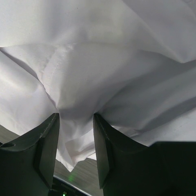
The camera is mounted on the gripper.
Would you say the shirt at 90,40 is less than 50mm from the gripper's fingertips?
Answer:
no
